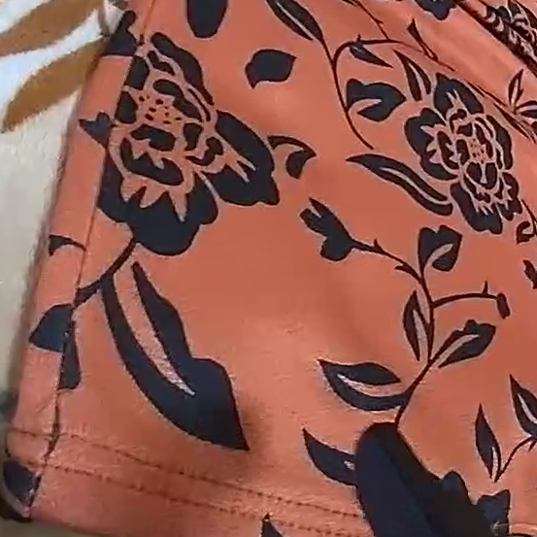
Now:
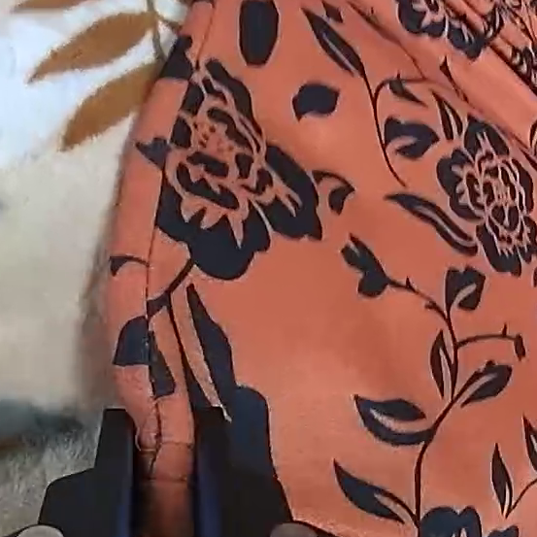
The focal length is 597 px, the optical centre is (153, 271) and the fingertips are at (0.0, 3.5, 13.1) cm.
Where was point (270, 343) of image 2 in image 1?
[226, 313]
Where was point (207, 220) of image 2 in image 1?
[147, 199]
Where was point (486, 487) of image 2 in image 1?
[471, 451]
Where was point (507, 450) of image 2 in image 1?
[492, 411]
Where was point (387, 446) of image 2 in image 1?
[359, 411]
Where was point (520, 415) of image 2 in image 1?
[506, 375]
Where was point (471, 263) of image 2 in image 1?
[446, 222]
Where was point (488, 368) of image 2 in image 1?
[469, 328]
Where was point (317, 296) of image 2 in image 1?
[276, 262]
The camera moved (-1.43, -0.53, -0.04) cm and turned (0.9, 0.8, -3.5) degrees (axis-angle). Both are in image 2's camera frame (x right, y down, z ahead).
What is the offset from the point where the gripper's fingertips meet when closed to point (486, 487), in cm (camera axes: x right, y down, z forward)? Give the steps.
Same point in image 1: (471, 451)
Lens distortion: too large to triangulate
Depth ≈ 15.9 cm
Right of the camera ≈ 10.6 cm
Down from the camera ≈ 6.9 cm
From the fingertips = (right, down, depth) − fingertips = (10.6, 6.9, 15.9) − (0.0, 3.5, 13.1) = (10.6, 3.4, 2.8) cm
Between the fingers? no
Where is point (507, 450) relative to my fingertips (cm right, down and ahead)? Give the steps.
Same point in image 1: (492, 411)
Lens distortion: too large to triangulate
Depth ≈ 16.8 cm
Right of the camera ≈ 11.8 cm
Down from the camera ≈ 6.0 cm
From the fingertips = (right, down, depth) − fingertips = (11.8, 6.0, 16.8) − (0.0, 3.5, 13.1) = (11.8, 2.5, 3.7) cm
Between the fingers? no
